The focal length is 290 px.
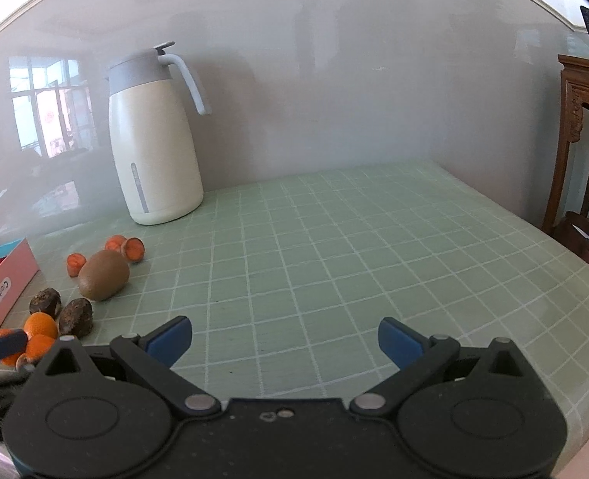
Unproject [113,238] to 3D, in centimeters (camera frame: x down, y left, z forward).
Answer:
(-0.4, 22.7, 31.1)

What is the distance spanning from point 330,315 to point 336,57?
44.8 cm

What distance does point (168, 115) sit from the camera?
345mm

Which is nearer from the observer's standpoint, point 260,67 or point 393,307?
point 393,307

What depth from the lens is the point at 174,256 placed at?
0.312 metres

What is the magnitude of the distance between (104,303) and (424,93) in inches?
24.89

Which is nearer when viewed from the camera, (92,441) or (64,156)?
(92,441)

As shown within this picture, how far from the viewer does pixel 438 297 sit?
212 millimetres

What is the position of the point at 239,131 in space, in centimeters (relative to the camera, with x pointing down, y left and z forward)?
(-19.0, 9.4, 47.5)

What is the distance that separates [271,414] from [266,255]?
246mm

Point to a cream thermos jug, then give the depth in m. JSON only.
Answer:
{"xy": [153, 143], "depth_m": 0.345}

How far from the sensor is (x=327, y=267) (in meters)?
0.269

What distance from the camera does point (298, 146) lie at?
50.5 centimetres

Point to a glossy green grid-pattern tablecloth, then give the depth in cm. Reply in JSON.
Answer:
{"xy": [332, 259], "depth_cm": 27.9}

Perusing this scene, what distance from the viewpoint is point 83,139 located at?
415 millimetres

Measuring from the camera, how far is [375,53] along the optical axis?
1.454ft

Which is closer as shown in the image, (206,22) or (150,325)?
(150,325)

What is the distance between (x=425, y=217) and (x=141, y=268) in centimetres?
34.7

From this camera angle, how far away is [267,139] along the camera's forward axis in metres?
0.490
